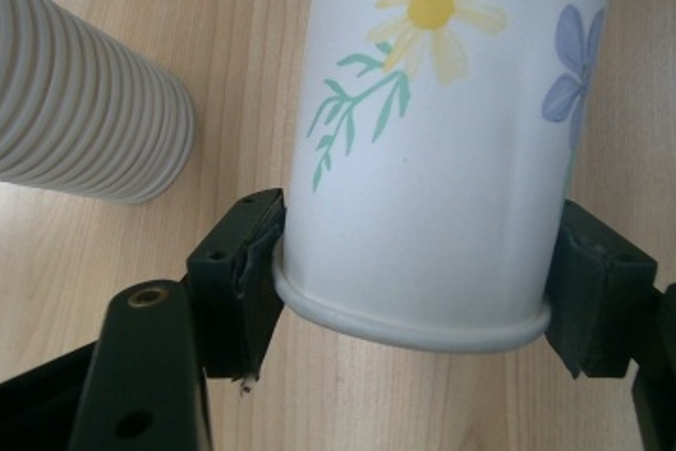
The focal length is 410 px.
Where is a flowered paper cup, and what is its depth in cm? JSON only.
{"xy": [447, 79], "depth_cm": 6.1}
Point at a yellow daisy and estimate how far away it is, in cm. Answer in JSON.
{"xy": [417, 31], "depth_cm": 6.1}
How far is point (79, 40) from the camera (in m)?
0.15
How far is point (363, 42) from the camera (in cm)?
6.3
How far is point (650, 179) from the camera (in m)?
0.14
